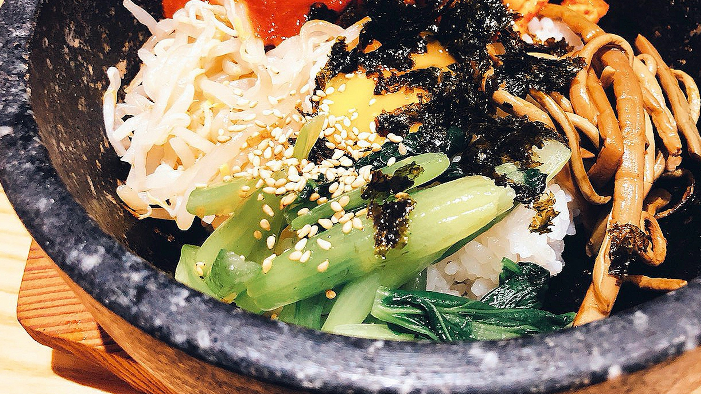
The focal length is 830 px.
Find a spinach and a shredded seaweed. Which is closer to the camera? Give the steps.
Spinach: at (474, 314), depth ~ 16.2 cm
Shredded seaweed: at (475, 47), depth ~ 19.7 cm
Compare the depths: 16.2 < 19.7
Closer to the camera: spinach
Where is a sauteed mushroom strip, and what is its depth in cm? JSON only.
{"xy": [675, 100], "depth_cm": 19.3}
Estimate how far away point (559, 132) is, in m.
0.185
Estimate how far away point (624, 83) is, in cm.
19.0
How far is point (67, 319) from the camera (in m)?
0.183
